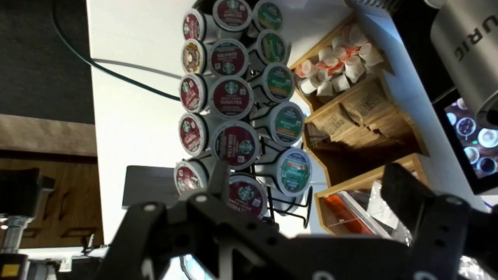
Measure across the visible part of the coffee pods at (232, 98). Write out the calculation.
True size ≈ 5.0 cm
Endpoints: (207, 98), (253, 98)
Size in pixels = 253 − 207 = 46 px
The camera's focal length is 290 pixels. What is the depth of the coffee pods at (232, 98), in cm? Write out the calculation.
Distance from the camera = focal length × true size / size in pixels = 290 × 5.0 / 46 = 31.5 cm
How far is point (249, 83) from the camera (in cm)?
34.3
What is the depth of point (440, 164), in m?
0.361
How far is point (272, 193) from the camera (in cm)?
29.7
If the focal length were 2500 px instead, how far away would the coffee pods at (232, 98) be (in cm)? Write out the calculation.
Distance from the camera = focal length × true size / size in pixels = 2500 × 5.0 / 46 = 271.7 cm
